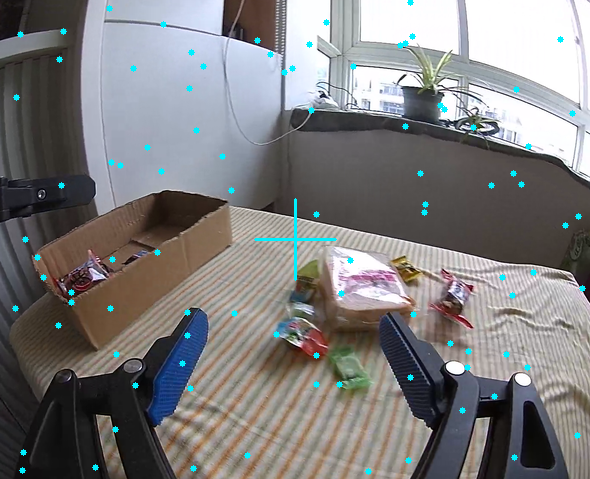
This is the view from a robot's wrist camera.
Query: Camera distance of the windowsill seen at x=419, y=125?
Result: ~0.651 meters
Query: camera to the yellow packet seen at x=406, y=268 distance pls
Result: ~0.318 meters
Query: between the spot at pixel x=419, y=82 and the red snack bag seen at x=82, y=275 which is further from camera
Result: The spot at pixel x=419, y=82
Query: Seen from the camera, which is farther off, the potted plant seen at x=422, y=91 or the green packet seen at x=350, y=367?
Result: The potted plant
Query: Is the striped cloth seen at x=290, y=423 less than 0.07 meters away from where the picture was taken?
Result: No
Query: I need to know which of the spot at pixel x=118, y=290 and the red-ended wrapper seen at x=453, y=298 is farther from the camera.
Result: The red-ended wrapper seen at x=453, y=298
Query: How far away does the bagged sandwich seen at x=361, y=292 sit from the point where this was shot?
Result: ~0.233 meters
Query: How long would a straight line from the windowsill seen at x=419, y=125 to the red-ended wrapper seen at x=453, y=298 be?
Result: ~0.600 meters
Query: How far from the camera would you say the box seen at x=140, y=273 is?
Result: ~0.227 meters
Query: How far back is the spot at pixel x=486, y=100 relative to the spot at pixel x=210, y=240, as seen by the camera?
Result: ~0.717 meters
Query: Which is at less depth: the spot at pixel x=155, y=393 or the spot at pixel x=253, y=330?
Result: The spot at pixel x=155, y=393
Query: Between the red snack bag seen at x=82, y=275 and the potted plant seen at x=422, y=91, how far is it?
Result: ~0.924 meters
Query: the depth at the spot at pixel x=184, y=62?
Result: ~0.409 meters
